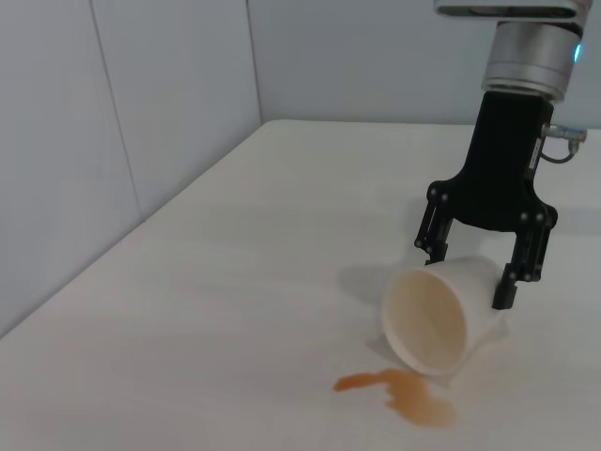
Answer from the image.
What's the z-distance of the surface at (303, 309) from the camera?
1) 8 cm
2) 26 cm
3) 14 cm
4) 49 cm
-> 4
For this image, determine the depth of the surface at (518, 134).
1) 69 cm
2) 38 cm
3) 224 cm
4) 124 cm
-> 2
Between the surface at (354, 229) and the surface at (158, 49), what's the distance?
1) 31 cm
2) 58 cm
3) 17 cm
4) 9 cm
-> 1
